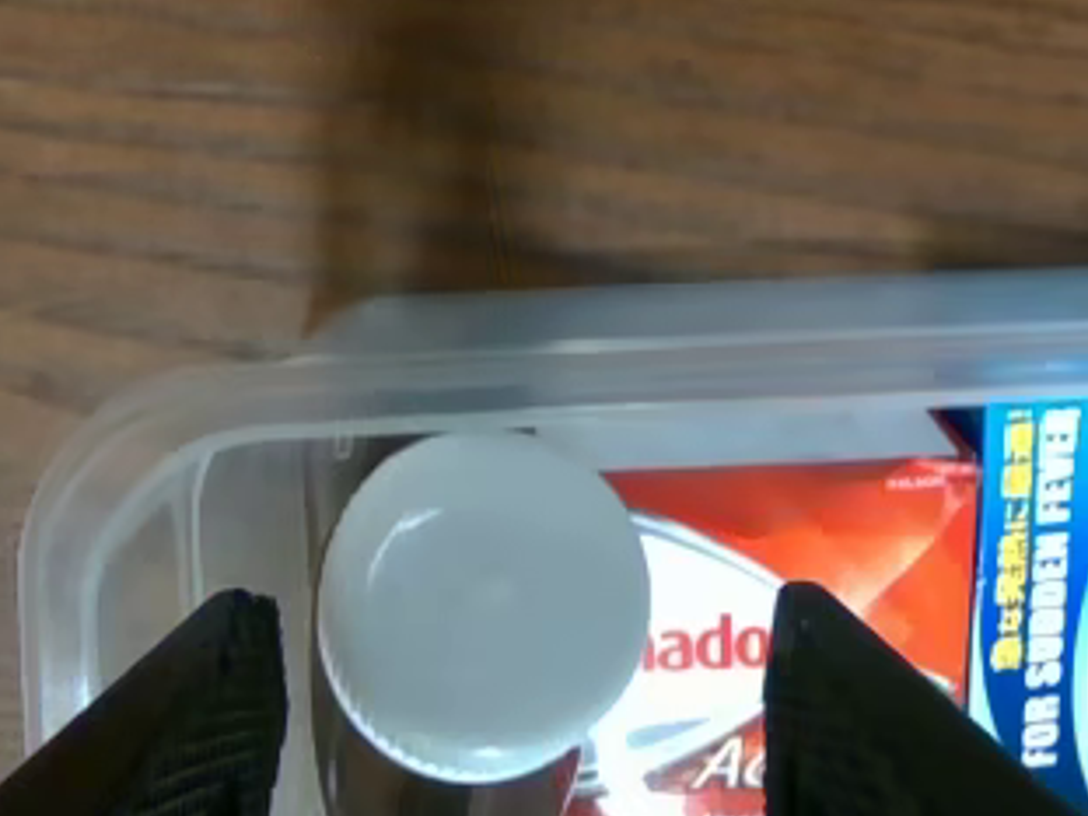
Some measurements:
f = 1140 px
Can you confirm whether the white cap @ x=481, y=597 is narrower than 0.54 inches?
Answer: no
the spot where the container @ x=760, y=369 is: what camera-relative move (left/right, up/down, forward/back) gets the white cap @ x=481, y=597 there?
Answer: 1.9 inches to the right, then 0.3 inches up, then 3.9 inches forward
